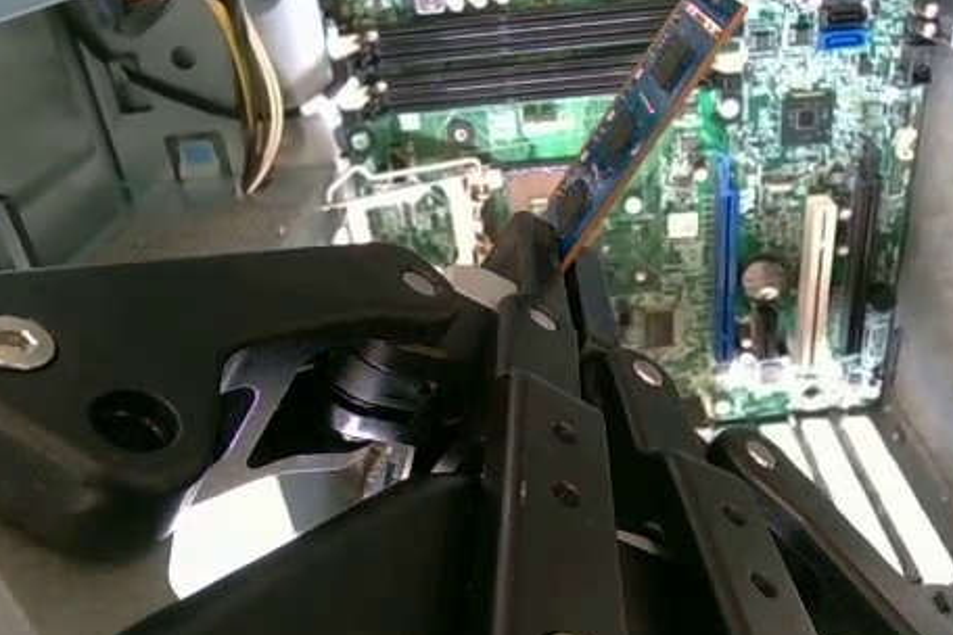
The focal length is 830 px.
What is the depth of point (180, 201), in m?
0.355
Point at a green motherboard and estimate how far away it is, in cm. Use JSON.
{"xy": [483, 44], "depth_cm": 33.1}
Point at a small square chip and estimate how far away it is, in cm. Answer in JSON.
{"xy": [809, 109], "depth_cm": 34.6}
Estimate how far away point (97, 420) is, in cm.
7.1
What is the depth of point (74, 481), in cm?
6.5
